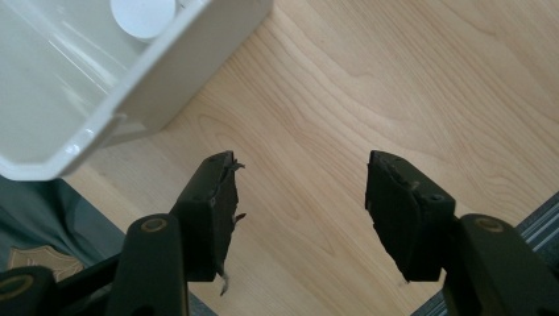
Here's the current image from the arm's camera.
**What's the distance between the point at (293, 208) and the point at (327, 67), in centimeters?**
12.6 centimeters

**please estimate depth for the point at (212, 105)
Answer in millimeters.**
242 millimeters

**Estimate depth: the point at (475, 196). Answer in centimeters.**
25.8 centimeters

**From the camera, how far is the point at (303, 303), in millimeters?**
275 millimeters

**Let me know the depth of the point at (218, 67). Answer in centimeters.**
23.2 centimeters

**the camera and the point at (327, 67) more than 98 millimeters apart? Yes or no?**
yes

